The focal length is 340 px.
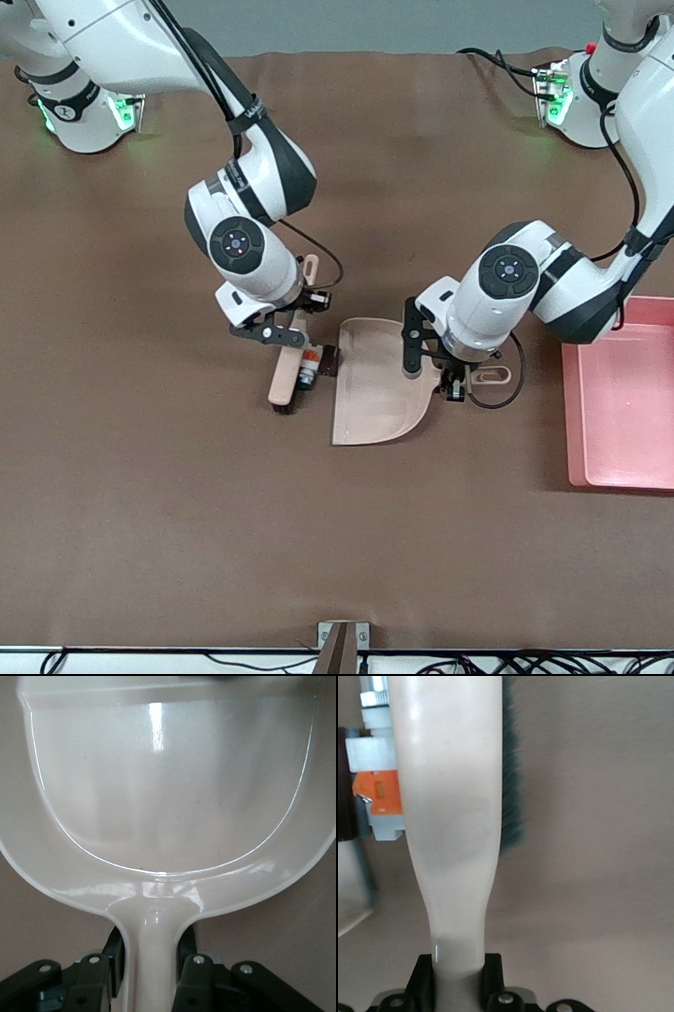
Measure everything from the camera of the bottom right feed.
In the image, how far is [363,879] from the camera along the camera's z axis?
0.19 m

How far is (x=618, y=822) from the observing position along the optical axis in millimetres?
173

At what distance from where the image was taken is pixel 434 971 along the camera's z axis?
0.14 meters

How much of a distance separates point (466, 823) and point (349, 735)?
0.07 metres

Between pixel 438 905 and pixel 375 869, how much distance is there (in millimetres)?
77

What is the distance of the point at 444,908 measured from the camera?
13.0cm

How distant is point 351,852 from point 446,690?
0.11m

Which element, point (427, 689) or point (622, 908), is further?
point (622, 908)

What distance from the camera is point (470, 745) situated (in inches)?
4.44

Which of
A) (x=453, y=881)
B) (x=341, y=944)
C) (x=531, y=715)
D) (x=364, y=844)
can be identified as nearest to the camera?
(x=453, y=881)

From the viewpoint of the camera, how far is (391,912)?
0.647ft

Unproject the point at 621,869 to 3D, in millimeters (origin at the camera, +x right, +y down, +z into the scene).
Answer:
(59, 13, 181)

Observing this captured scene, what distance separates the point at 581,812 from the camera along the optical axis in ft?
0.57

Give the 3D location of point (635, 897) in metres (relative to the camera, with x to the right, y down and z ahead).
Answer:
(0.068, 0.029, 0.186)

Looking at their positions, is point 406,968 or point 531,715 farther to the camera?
point 406,968

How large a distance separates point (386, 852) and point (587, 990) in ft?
0.47

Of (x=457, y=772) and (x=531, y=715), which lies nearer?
(x=457, y=772)

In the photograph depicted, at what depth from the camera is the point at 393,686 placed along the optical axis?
10.8 centimetres

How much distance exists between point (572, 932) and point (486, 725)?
128mm

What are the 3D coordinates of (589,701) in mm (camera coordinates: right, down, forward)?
(37, -64, 156)

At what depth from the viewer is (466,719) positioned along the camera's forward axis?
110 mm

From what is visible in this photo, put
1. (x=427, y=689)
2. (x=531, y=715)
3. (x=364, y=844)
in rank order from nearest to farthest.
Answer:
(x=427, y=689), (x=531, y=715), (x=364, y=844)
